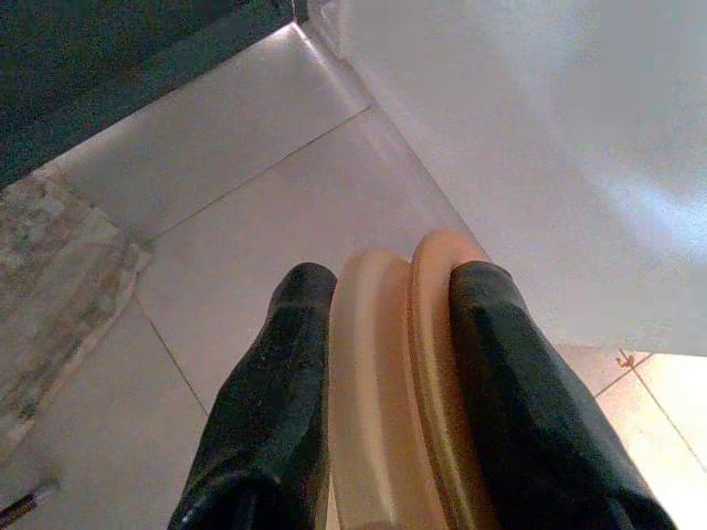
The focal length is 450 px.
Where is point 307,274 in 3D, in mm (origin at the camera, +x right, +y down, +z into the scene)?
(-10, 2, 97)

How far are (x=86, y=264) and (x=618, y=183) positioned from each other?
2.455 ft

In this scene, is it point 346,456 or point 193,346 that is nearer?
point 346,456

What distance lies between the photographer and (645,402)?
71.8cm

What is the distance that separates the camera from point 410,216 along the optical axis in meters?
0.740

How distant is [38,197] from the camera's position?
746 millimetres

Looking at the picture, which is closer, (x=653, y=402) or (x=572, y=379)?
(x=572, y=379)

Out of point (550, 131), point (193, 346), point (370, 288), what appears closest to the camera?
point (370, 288)

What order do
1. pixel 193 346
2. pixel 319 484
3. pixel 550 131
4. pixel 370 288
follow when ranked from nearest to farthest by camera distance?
pixel 319 484, pixel 370 288, pixel 550 131, pixel 193 346

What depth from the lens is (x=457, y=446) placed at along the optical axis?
63mm

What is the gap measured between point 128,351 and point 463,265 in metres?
0.742

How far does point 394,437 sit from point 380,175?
710mm

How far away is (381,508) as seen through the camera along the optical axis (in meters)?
0.056

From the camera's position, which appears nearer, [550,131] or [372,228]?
[550,131]

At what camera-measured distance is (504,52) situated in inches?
15.47

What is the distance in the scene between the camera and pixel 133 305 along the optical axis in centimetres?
72.0

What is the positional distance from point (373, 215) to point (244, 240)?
0.216 m

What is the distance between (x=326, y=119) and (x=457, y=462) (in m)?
0.760

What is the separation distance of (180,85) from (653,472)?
3.310 ft

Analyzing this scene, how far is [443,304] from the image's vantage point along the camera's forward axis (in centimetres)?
8.3

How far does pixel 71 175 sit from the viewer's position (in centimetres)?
75.5

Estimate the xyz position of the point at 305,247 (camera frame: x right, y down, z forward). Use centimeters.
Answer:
(-8.3, -2.6, 73.7)

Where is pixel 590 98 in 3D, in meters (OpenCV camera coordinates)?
(0.176, -0.125, 0.337)
